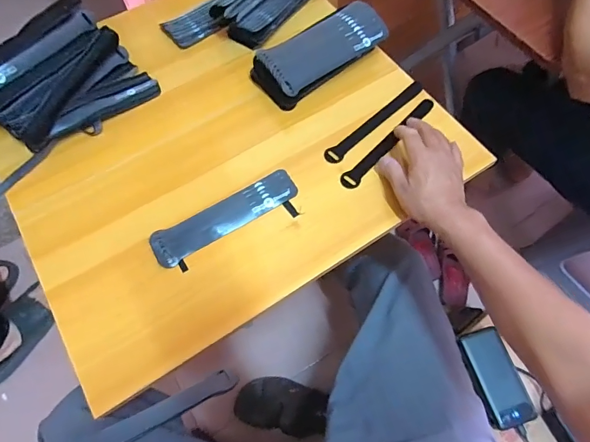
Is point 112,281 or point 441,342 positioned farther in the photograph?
point 441,342

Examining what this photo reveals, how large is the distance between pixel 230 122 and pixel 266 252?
25.5 centimetres

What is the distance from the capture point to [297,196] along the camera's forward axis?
0.536 metres

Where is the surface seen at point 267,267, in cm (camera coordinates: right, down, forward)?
(-3.5, 6.1, 50.4)

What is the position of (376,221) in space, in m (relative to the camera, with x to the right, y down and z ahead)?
(0.109, 0.001, 0.524)

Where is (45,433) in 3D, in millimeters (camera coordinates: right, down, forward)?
(-306, 261, 480)

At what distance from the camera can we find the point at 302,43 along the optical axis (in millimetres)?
587

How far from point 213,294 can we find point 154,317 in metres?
0.074

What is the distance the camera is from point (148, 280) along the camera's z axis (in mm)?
486

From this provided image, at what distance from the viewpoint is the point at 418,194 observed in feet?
1.559

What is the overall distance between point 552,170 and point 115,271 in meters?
0.754

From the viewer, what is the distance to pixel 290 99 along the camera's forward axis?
0.580 metres

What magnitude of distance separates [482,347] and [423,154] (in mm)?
381

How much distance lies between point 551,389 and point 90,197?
1.891 ft

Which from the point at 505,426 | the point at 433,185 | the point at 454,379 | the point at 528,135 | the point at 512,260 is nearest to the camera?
the point at 512,260

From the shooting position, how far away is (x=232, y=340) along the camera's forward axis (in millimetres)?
915

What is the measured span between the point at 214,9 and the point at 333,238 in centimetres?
41.0

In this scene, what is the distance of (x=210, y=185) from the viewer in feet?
1.815

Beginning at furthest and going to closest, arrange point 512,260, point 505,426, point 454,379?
1. point 505,426
2. point 454,379
3. point 512,260

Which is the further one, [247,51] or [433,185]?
[247,51]

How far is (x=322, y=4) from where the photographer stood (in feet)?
2.270

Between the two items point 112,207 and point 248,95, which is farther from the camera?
point 248,95

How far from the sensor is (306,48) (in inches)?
23.10
